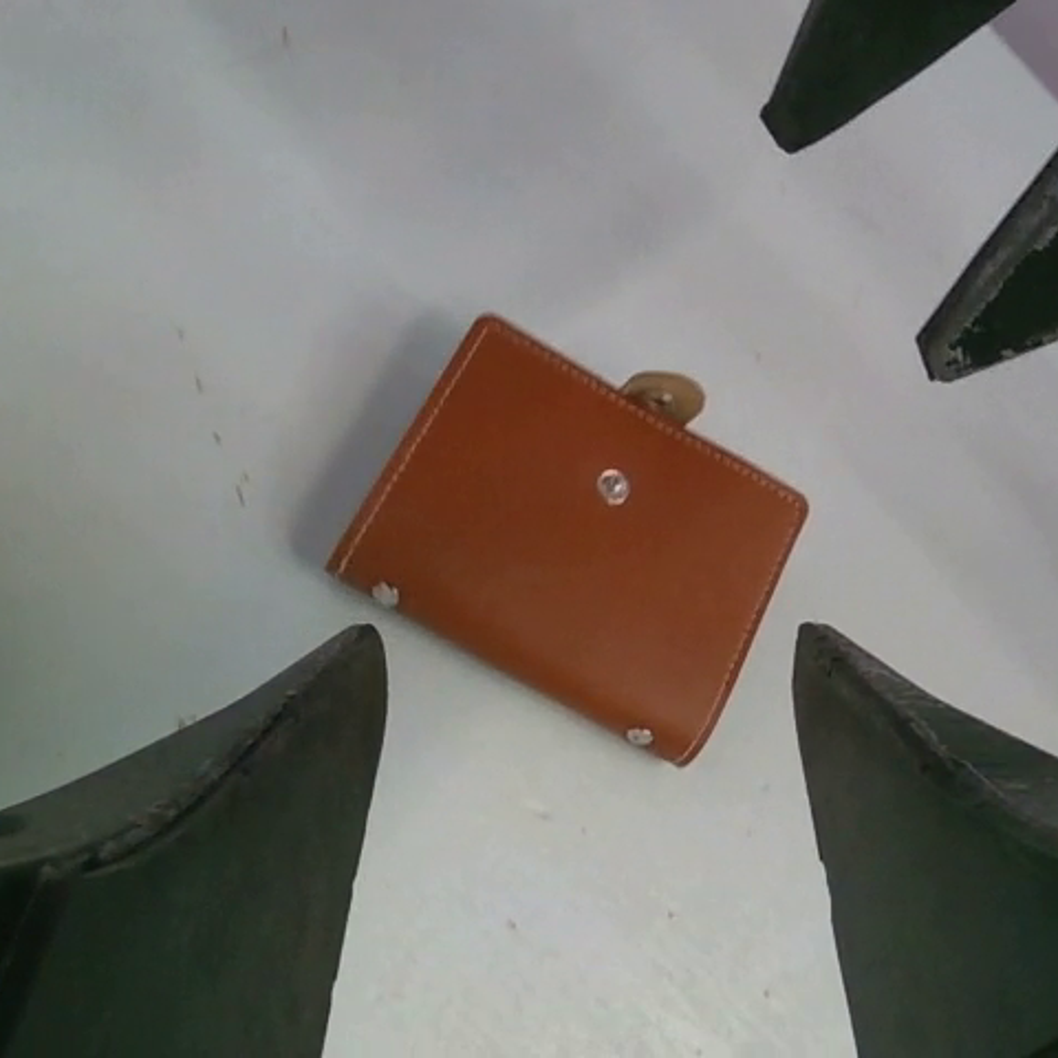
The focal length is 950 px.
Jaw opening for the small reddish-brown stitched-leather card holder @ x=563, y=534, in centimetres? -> 10.3 cm
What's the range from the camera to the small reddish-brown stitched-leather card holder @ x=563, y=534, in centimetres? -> 24.1 cm
